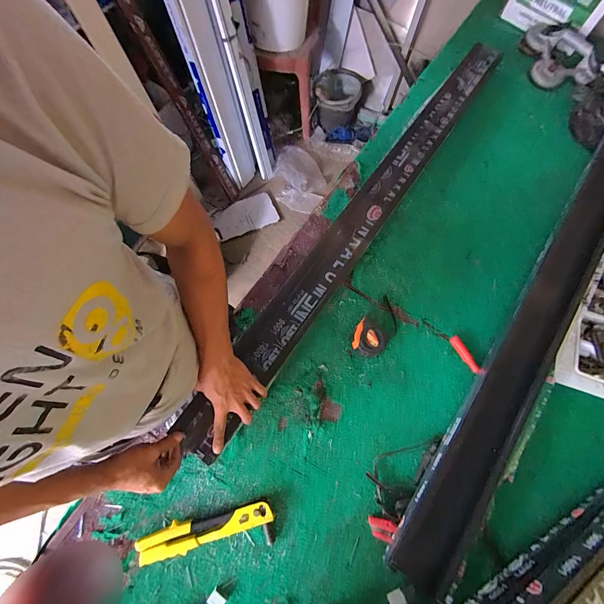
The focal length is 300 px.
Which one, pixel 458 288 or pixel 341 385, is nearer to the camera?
pixel 341 385

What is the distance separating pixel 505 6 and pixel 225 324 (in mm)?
1489

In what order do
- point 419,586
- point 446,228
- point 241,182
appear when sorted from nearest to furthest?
point 419,586
point 446,228
point 241,182

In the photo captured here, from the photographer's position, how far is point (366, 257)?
2.503 ft

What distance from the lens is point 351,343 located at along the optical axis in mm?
687

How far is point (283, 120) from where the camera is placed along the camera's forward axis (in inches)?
62.76

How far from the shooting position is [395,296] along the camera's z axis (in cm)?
75.3

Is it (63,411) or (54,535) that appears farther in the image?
(54,535)

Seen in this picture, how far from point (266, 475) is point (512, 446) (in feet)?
1.667

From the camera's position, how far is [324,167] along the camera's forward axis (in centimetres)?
168.3

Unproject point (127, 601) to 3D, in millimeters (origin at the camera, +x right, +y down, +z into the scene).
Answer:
(-309, 532, 501)

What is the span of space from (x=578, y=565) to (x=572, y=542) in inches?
1.71

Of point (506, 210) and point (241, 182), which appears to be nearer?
point (506, 210)

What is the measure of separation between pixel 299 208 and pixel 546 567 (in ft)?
4.792

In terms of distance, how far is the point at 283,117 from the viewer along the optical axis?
5.204ft

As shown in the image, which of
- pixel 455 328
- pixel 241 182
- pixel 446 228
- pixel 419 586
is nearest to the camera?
pixel 419 586

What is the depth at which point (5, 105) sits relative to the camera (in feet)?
0.515

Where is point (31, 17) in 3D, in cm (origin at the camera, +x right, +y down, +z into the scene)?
(-13.9, -14.5, 16.1)

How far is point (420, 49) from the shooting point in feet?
4.688

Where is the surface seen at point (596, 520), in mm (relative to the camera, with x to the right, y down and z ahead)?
(521, 389, 519)

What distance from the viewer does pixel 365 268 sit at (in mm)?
760

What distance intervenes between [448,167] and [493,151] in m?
0.181

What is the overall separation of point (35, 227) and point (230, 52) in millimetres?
1260
